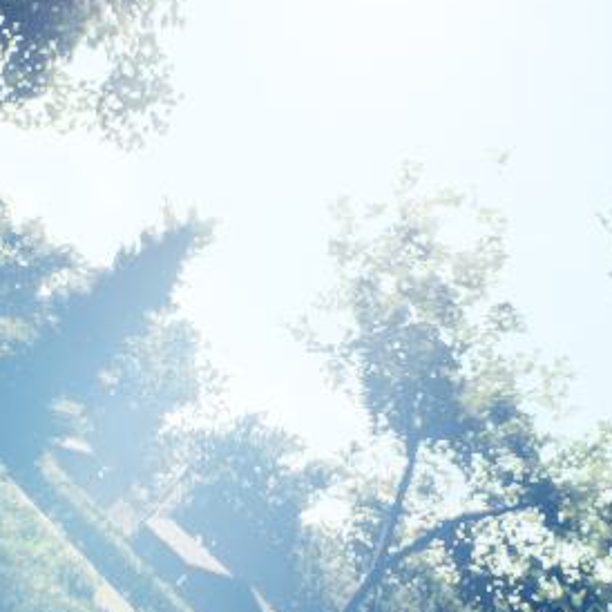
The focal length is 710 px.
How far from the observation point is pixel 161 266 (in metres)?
43.2

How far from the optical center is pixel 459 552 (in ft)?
84.8

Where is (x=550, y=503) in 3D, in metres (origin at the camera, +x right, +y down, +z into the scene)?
(8.94, 7.60, 28.46)

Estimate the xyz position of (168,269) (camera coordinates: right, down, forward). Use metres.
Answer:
(-8.66, -2.13, 43.19)

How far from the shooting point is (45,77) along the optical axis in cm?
2382

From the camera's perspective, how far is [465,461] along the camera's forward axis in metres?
35.6

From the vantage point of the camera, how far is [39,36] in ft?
84.5

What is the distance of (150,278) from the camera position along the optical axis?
42.9 metres

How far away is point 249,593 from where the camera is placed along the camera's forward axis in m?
63.5

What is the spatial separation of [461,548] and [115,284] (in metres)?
24.3

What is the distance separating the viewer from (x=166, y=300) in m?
43.4

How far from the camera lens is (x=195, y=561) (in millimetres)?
71128

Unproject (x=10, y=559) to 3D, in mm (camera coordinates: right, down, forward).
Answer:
(-3454, 2966, 7725)
